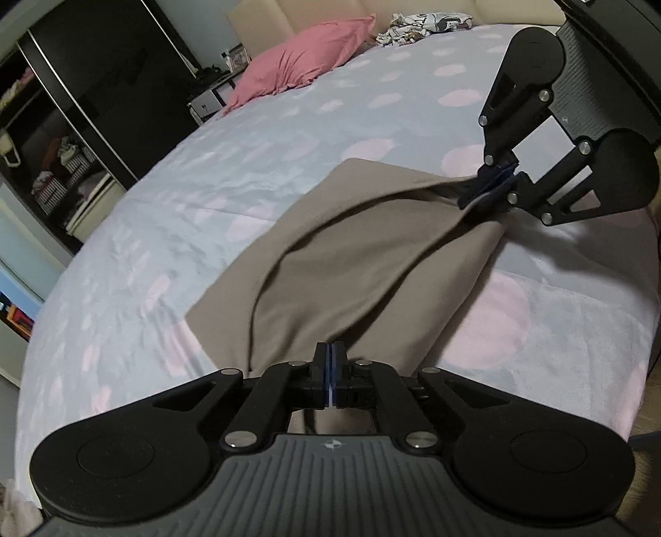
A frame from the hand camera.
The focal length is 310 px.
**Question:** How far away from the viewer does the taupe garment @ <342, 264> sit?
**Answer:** 22.8 cm

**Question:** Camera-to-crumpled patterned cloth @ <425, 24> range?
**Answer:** 73.3 cm

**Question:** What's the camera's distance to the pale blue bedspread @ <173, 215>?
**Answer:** 57.2 cm

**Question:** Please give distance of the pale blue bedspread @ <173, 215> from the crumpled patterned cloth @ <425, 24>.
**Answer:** 95.9 cm

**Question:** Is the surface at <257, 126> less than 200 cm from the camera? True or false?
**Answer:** true

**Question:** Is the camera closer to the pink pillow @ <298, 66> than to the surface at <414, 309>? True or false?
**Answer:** false

